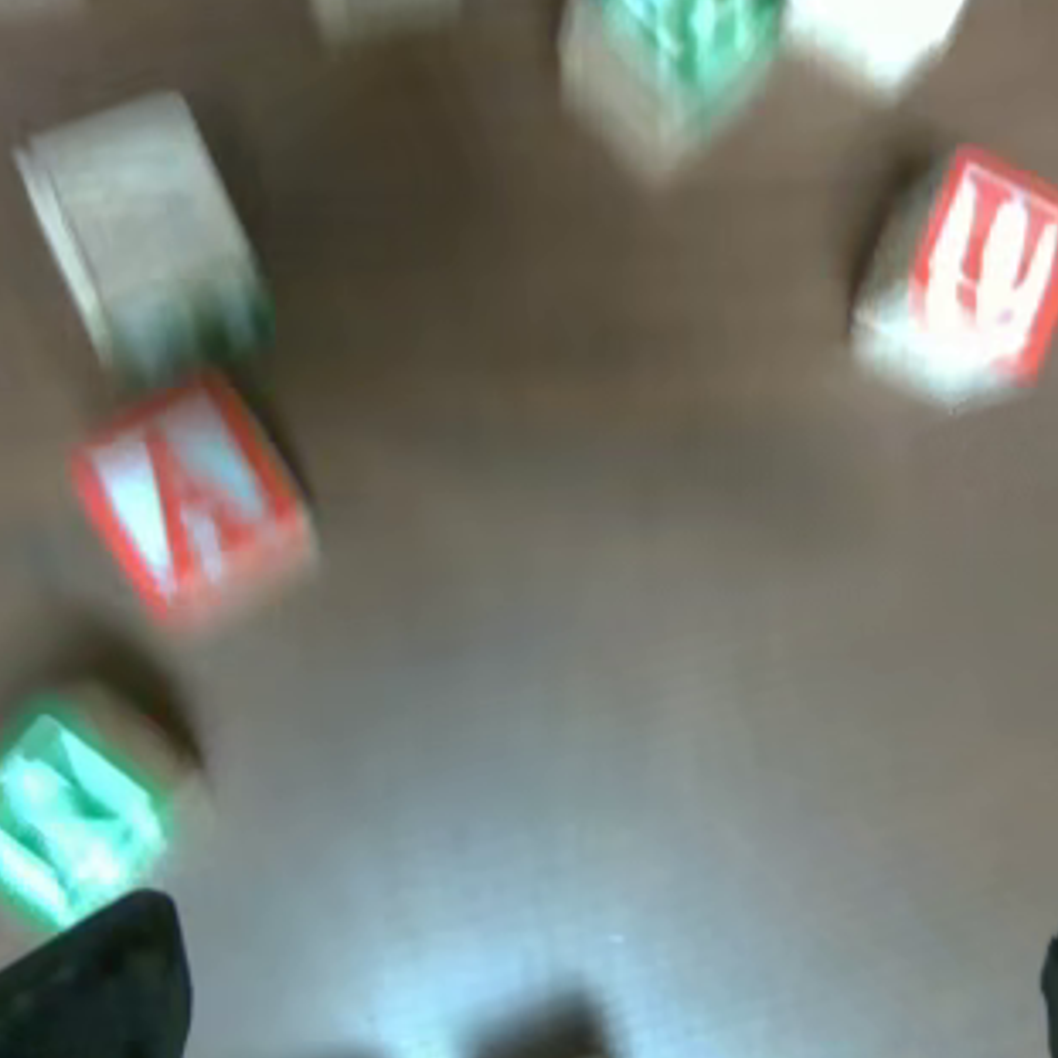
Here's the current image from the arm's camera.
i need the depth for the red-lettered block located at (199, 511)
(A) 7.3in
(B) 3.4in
(A)
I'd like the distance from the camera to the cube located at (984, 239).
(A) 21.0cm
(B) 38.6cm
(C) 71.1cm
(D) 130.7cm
(A)
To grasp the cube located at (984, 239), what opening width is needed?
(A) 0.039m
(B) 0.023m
(A)
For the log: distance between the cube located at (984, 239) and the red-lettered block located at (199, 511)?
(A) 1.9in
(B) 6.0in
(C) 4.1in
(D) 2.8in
(B)
